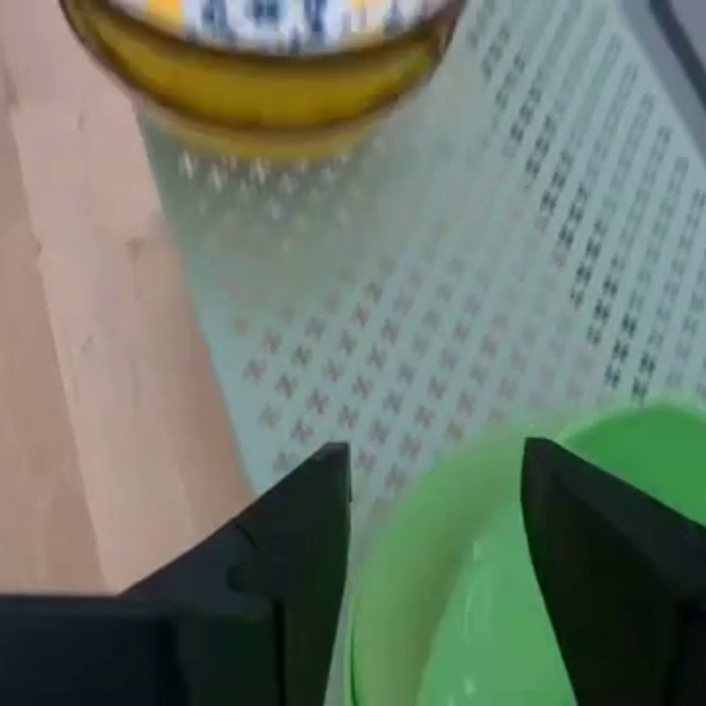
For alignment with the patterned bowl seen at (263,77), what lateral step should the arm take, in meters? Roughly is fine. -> 0.04 meters to the left.
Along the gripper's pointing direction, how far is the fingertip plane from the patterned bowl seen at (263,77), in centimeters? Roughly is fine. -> 7 centimeters.
